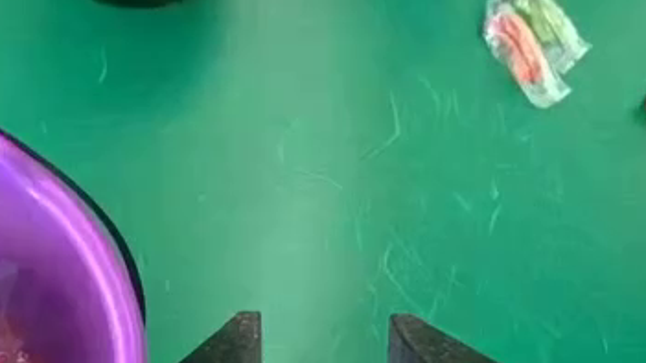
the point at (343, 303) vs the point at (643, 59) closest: the point at (343, 303)
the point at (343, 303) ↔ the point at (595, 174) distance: 19.6 cm
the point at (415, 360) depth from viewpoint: 8.8 cm
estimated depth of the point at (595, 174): 40.8 cm
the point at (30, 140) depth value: 30.7 cm
